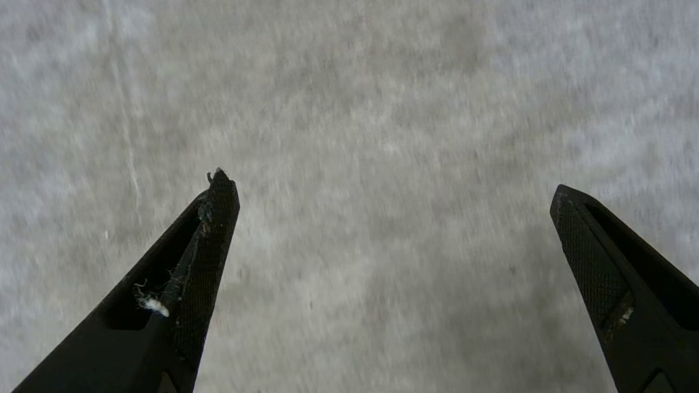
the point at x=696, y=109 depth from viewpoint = 30.2 cm
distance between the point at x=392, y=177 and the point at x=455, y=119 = 6.2 cm
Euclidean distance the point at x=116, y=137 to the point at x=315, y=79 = 14.9 cm
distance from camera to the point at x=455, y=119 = 32.3 cm
